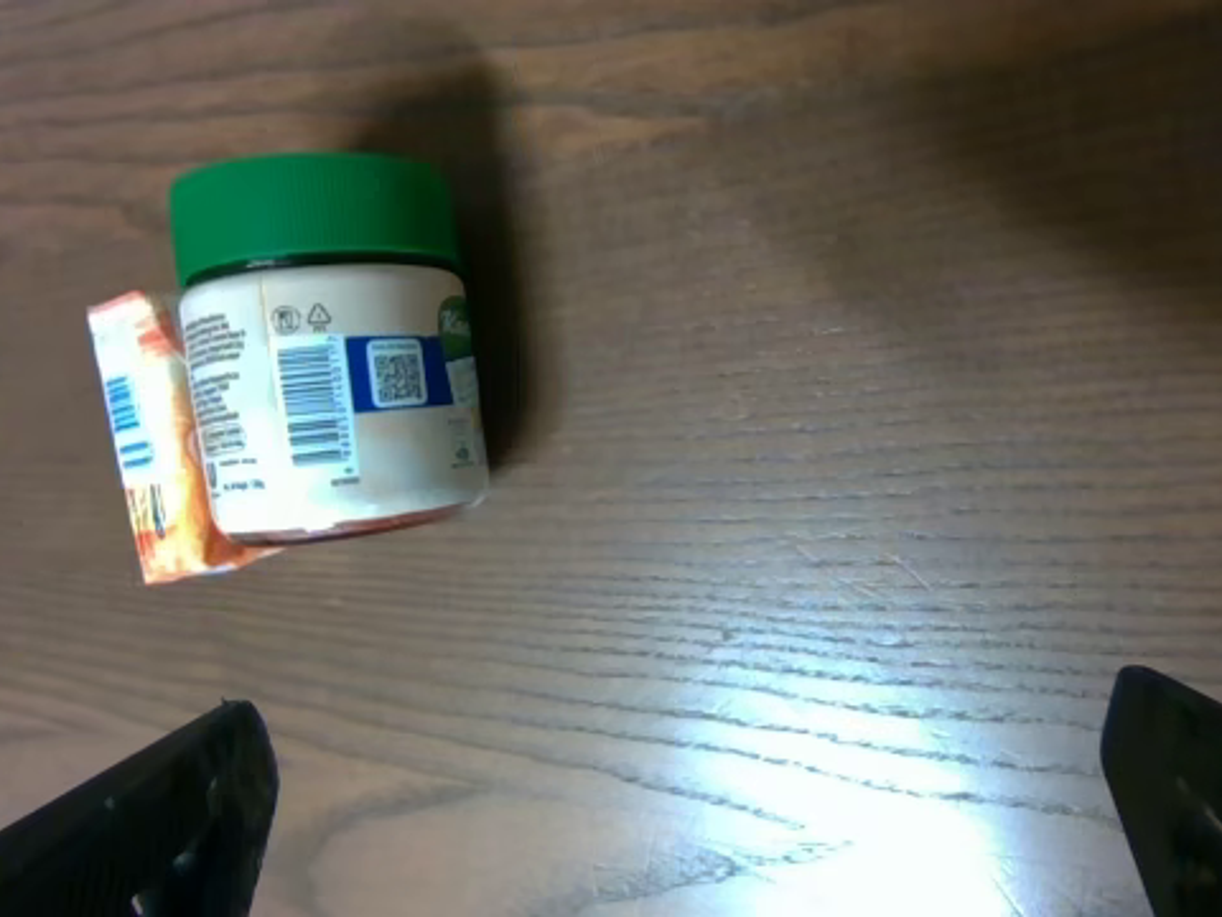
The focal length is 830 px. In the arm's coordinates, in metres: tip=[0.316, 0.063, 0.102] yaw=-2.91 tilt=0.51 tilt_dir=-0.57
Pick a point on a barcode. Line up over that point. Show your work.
Barcode: at (309, 360)
Going straight down, the gripper lands at: (841, 567)
Offset right in the picture ≈ -0.103 m
Offset up in the picture ≈ 0.049 m
Picture right, in the arm's axes = (cos(yaw), sin(yaw)) = (cos(-2.91), sin(-2.91)) = (-0.973, -0.230)
Picture up, in the arm's axes = (-sin(yaw), cos(yaw)) = (0.230, -0.973)
Move = offset right · picture right + offset up · picture up = -0.103 · (-0.973, -0.230) + 0.049 · (0.230, -0.973) = (0.111, -0.024) m
Target = tip + move = (0.316, 0.063) + (0.111, -0.024) = (0.427, 0.039) m
Distance to move = √(0.111² + (-0.024)²) = 0.114 m
Lined up already (within 0.02 m)? 0.114 ≥ 0.02, so no
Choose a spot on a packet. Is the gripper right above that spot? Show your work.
Packet: at (184, 548)
Going straight down, the gripper lands at: (841, 567)
Offset right in the picture ≈ -0.158 m
Offset up in the picture ≈ 0.001 m
Picture right, in the arm's axes = (cos(yaw), sin(yaw)) = (cos(-2.91), sin(-2.91)) = (-0.973, -0.230)
Picture up, in the arm's axes = (-sin(yaw), cos(yaw)) = (0.230, -0.973)
Move = offset right · picture right + offset up · picture up = -0.158 · (-0.973, -0.230) + 0.001 · (0.230, -0.973) = (0.154, 0.035) m
Target = tip + move = (0.316, 0.063) + (0.154, 0.035) = (0.470, 0.098) m
Distance to move = √(0.154² + 0.035²) = 0.158 m
Lined up (within 0.02 m)? 0.158 ≥ 0.02, so no
